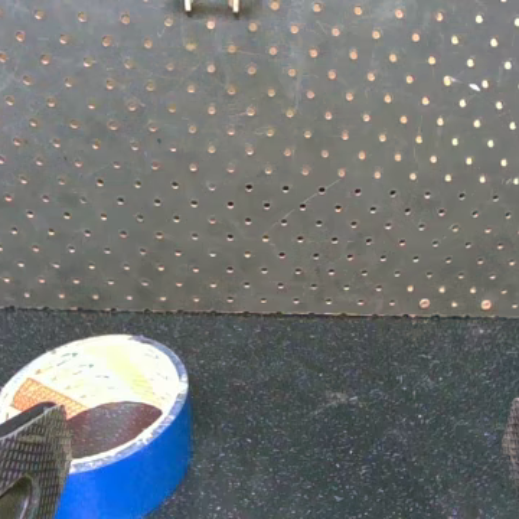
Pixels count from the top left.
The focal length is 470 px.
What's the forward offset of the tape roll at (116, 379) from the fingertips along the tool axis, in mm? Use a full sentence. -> The along-axis distance from the fingertips to the tape roll at (116, 379) works out to 140 millimetres.
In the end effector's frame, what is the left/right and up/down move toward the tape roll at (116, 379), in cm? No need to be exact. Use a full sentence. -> It's 11 centimetres left and 12 centimetres down in the gripper's frame.
